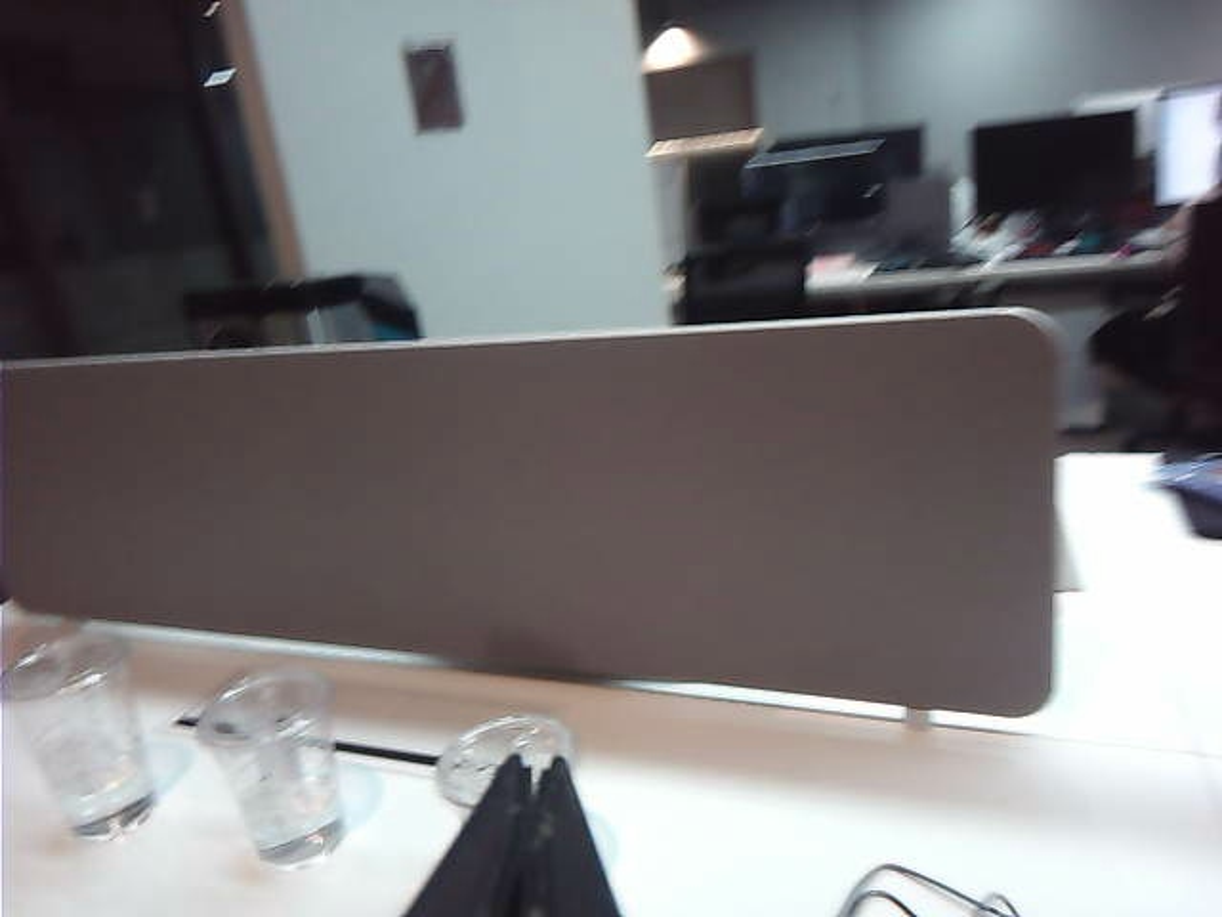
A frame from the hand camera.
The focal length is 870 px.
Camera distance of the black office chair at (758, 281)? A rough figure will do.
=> 305 cm
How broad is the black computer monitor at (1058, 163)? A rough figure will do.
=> 35 cm
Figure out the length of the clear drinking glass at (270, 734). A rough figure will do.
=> 14 cm
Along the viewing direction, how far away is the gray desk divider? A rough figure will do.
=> 68 cm
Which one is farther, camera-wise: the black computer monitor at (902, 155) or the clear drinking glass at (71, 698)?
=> the black computer monitor
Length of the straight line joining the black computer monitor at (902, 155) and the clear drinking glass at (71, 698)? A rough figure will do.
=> 404 cm
